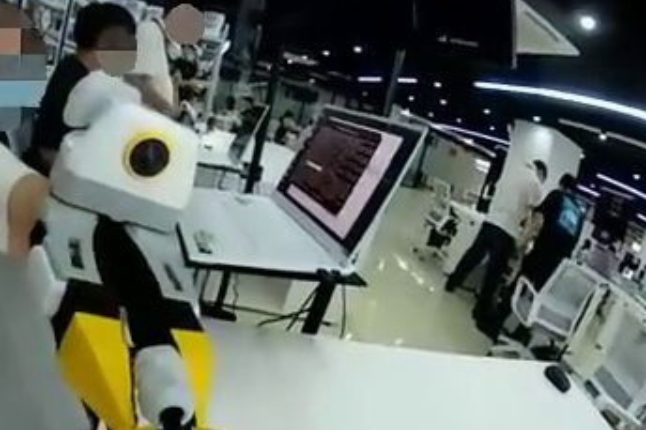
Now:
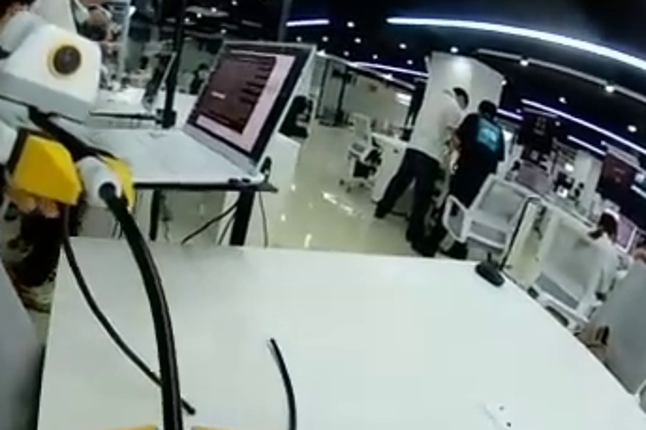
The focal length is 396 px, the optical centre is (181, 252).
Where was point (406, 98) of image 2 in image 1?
[484, 165]
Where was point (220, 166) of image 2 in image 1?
[310, 251]
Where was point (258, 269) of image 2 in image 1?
[331, 365]
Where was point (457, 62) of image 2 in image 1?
[538, 132]
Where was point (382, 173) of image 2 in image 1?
[456, 245]
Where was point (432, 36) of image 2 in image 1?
[517, 103]
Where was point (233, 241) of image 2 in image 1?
[308, 326]
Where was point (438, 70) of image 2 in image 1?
[520, 140]
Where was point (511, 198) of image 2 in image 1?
[581, 282]
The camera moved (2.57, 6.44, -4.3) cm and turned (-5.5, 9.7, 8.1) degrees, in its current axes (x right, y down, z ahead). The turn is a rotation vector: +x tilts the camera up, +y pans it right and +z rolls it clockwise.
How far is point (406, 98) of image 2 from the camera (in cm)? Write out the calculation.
In image 1: (484, 165)
Lens distortion: too large to triangulate
Depth by eye ~ 450.5 cm
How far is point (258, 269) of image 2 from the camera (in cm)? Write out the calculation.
In image 1: (331, 365)
Lens distortion: too large to triangulate
Depth by eye ~ 68.3 cm
